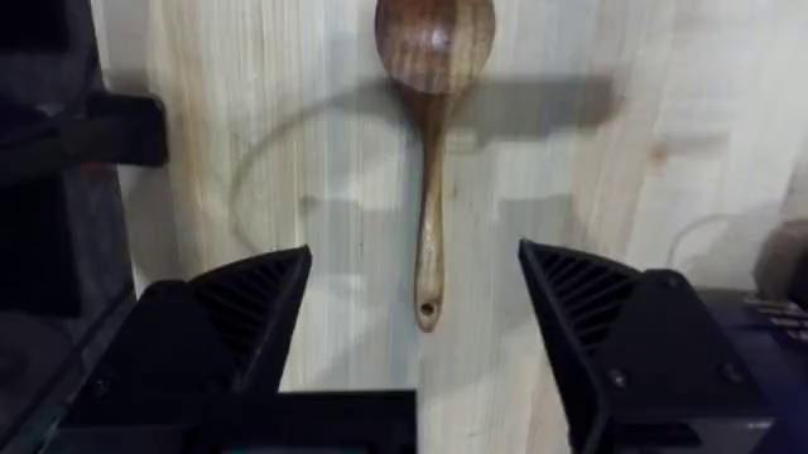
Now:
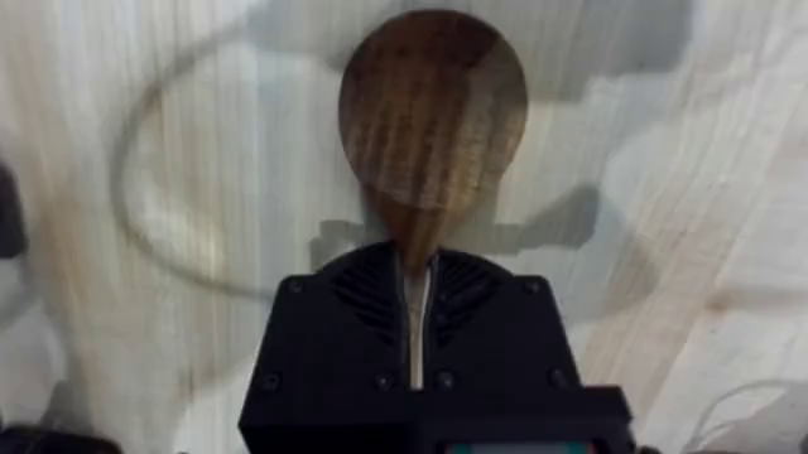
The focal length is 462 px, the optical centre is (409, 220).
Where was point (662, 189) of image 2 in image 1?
[600, 66]
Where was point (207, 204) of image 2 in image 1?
[291, 113]
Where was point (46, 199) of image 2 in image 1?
[185, 121]
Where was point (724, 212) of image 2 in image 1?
[647, 78]
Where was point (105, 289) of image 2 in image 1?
[221, 188]
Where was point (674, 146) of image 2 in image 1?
[602, 33]
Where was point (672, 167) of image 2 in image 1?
[603, 48]
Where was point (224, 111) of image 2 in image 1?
[302, 44]
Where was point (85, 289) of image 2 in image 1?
[207, 189]
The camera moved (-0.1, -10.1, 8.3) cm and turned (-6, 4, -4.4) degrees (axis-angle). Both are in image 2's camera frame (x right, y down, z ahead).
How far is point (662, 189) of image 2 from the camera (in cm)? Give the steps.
Same point in image 1: (600, 66)
Lens distortion: small
Corrected for the turn = (600, 66) rotated by (6, -4, 4.4) degrees = (583, 30)
Disparity in y = 30 - 189 = -159 px
Pixels from centre = 30 - 220 = -190 px
Depth = (focal length * move down - pixels from centre * move ahead) / disparity = (462 * (-10.1) - (-190) * 8.3) / (-159) = (-4666.2 - (-1577)) / (-159) = -3089.2 / (-159) = 19.4 cm
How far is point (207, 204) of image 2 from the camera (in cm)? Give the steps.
Same point in image 1: (291, 113)
Lens distortion: small
Corrected for the turn = (291, 113) rotated by (6, -4, 4.4) degrees = (263, 47)
Disparity in y = 47 - 204 = -157 px
Pixels from centre = 47 - 220 = -173 px
Depth = (focal length * move down - pixels from centre * move ahead) / disparity = (462 * (-10.1) - (-173) * 8.3) / (-157) = (-4666.2 - (-1435.9)) / (-157) = -3230.3 / (-157) = 20.6 cm
